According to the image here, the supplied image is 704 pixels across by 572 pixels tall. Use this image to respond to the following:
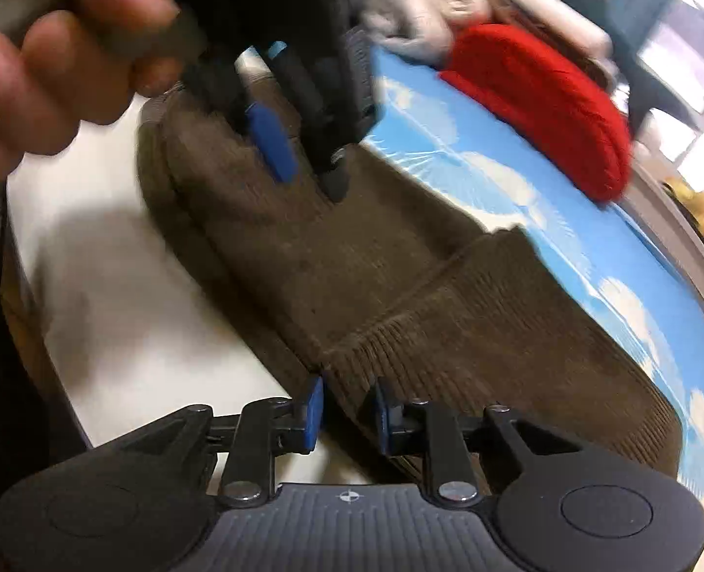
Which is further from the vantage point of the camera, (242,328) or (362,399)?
(242,328)

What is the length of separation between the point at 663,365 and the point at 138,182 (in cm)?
73.5

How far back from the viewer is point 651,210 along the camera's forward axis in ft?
3.369

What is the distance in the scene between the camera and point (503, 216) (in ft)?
1.521

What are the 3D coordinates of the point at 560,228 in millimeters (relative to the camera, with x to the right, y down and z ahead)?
(346, -98, 536)

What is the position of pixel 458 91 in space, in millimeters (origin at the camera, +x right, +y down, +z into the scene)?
(287, -528, 862)

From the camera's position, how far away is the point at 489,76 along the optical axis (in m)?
0.802

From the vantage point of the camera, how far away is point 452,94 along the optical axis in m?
0.812

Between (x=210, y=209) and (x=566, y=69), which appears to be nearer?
(x=210, y=209)

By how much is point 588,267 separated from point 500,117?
543 mm

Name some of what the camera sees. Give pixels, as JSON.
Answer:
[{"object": "pants", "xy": [403, 289]}]

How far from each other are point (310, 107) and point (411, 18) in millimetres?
929

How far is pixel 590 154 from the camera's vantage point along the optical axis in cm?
72.2

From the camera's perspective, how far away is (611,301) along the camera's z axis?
0.463 metres

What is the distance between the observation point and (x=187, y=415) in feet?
0.278

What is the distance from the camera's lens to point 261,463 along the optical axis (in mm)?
66

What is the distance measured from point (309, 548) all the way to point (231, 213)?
23.7 cm

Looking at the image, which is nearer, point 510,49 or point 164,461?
point 164,461
